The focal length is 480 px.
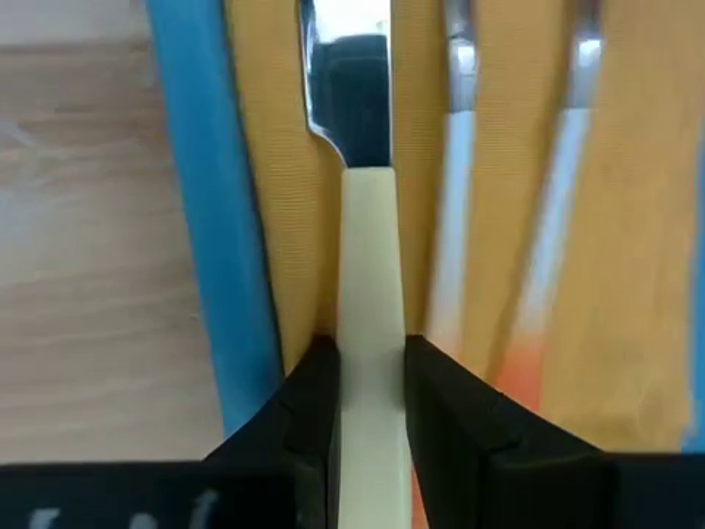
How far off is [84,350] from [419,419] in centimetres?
7.9

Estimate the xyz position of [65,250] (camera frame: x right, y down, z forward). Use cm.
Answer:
(-6.3, -0.3, 10.0)

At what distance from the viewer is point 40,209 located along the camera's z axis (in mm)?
97

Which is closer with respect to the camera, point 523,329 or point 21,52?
point 21,52

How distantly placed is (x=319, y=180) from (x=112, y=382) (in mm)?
71

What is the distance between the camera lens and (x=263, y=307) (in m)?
0.10

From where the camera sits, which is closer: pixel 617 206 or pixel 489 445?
pixel 489 445

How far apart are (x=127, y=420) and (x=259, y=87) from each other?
0.286 feet

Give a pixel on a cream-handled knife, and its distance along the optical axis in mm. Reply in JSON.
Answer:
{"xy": [348, 175], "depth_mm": 102}

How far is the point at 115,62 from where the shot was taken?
0.09m

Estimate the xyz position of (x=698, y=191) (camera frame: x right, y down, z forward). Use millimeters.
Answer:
(99, -21, 142)

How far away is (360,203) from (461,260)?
3.1 centimetres

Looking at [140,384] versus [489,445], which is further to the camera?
[140,384]

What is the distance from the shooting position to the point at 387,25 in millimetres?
99

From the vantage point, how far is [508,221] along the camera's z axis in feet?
0.40

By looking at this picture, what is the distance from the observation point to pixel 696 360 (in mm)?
162

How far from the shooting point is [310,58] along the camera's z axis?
3.81 inches

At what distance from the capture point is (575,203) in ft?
0.41
